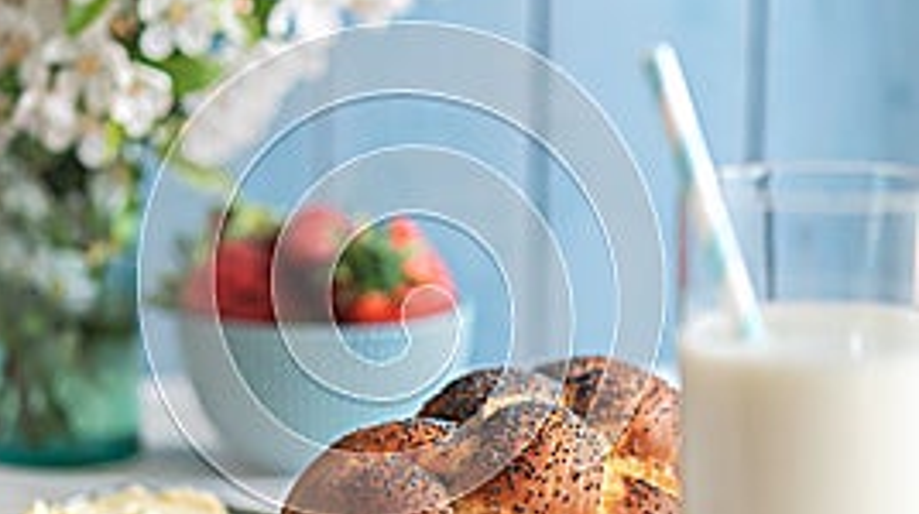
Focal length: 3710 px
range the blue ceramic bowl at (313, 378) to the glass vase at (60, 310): 0.375 m.
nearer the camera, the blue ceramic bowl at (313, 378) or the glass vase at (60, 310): The blue ceramic bowl.
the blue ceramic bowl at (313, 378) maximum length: 0.118 m.
